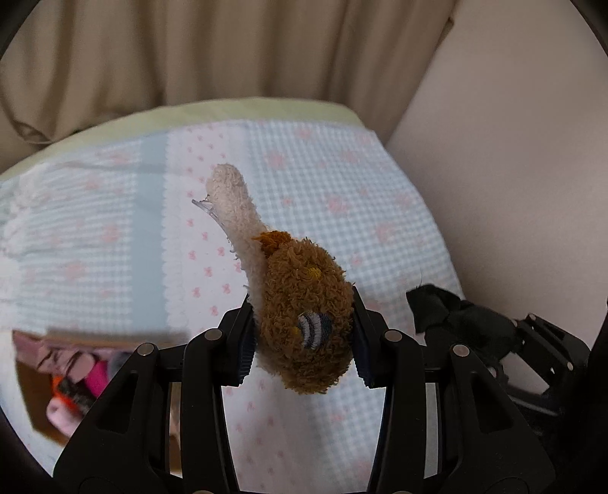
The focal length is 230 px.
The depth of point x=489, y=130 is 0.389 m.
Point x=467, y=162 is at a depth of 0.490 m.
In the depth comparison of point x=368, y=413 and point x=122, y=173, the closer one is point x=368, y=413.
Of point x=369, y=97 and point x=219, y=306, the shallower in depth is point x=219, y=306.
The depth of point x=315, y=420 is 0.249 m.
